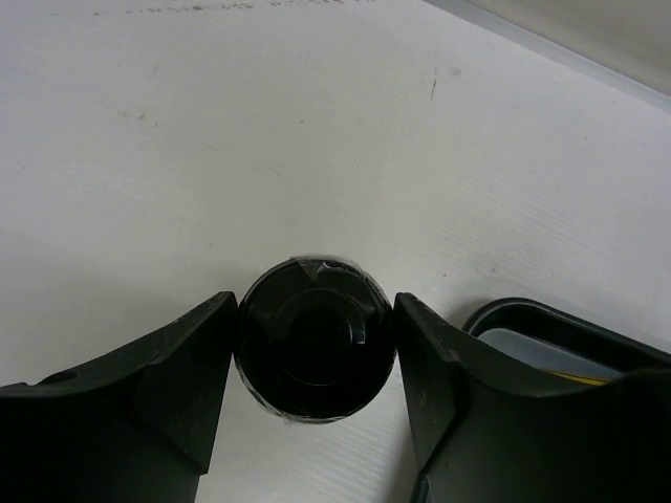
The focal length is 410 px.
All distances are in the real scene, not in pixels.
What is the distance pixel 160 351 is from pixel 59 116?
0.793 feet

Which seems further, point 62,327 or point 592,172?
point 592,172

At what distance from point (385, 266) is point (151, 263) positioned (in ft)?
0.469

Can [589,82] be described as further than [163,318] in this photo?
Yes

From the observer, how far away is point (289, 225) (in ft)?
0.846

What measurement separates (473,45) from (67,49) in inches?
11.08

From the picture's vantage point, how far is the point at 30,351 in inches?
9.02

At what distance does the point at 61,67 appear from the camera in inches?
10.41

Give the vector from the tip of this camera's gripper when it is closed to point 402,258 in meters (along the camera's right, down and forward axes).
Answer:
(0.052, -0.016, 0.111)

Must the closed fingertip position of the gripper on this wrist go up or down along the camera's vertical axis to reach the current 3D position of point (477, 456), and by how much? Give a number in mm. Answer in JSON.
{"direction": "down", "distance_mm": 16}

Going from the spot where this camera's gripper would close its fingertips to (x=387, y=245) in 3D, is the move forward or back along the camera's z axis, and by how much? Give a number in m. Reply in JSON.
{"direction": "forward", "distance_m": 0.112}

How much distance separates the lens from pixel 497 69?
0.296 m

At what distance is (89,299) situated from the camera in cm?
23.7

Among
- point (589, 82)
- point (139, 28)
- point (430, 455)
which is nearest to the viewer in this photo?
point (430, 455)

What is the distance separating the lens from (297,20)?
0.288m

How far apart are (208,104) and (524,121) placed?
221 mm

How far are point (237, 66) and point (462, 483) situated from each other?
0.278 metres

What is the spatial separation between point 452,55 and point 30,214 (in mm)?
300

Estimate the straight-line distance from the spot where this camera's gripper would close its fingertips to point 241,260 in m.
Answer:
0.113

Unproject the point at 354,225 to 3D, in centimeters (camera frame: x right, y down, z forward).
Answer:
(1.7, -2.0, 26.2)

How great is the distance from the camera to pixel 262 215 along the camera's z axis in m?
0.257

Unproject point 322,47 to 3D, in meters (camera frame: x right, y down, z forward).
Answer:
(-0.004, -0.147, 0.286)

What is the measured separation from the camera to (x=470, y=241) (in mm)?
268

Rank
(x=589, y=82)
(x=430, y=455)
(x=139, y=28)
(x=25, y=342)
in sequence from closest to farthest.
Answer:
(x=430, y=455)
(x=25, y=342)
(x=139, y=28)
(x=589, y=82)

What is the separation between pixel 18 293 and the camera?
23.4cm

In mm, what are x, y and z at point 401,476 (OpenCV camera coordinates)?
(42, 127, 235)

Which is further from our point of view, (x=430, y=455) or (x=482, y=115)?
(x=482, y=115)
